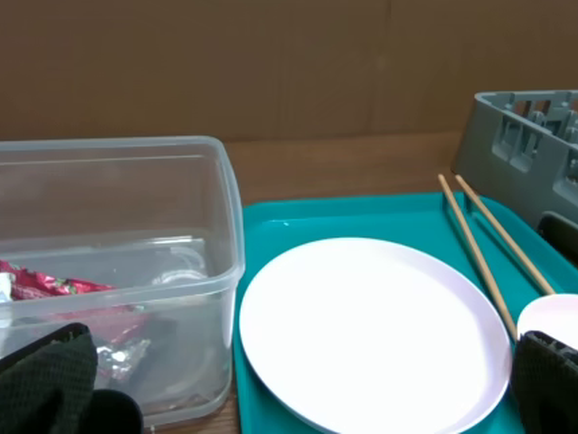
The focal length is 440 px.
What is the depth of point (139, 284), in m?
0.349
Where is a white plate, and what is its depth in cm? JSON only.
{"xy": [378, 347], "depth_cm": 30.7}
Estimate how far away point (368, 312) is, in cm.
33.5
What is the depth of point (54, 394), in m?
0.080
